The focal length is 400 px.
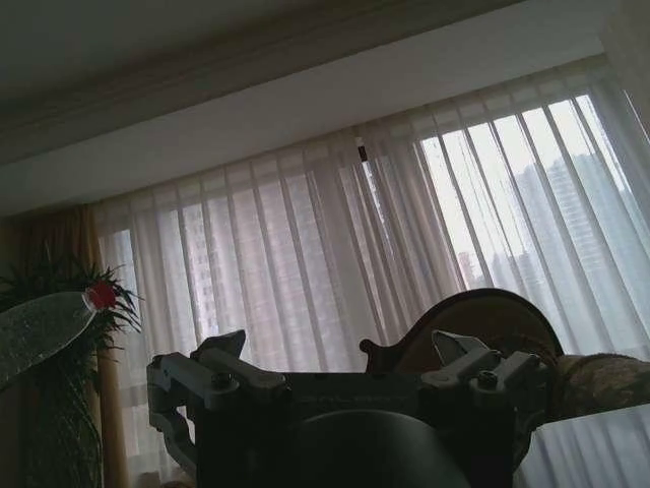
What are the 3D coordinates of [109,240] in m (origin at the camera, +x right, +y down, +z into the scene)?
(-1.531, -0.049, 2.853)

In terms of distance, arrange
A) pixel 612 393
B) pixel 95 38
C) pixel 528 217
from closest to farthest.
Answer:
pixel 612 393
pixel 95 38
pixel 528 217

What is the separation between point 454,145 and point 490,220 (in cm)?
54.7

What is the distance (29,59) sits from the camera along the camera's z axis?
1753 mm

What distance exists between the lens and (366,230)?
256.6 centimetres

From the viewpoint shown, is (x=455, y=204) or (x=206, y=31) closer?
(x=206, y=31)

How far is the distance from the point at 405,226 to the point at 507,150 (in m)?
0.814

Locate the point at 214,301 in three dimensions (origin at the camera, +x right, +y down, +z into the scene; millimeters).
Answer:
(-701, 357, 2618)

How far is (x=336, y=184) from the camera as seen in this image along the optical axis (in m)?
2.662

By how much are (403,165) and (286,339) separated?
4.473 feet

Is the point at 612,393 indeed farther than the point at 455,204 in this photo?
No

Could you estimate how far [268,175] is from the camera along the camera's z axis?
2.748m

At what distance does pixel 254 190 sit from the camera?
8.984 feet

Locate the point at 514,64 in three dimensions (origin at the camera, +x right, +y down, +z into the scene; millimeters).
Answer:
(1109, -1049, 2261)

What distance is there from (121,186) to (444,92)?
215.2 centimetres

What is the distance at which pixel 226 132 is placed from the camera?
2.266 metres

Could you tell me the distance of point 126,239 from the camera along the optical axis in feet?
9.296

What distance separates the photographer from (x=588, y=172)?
2427mm

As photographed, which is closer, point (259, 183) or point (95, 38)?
point (95, 38)

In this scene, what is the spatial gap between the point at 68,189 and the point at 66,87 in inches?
28.69

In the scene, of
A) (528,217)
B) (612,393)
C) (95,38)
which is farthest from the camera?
(528,217)

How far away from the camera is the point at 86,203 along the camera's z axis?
2791 millimetres

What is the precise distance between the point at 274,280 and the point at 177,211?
880 millimetres
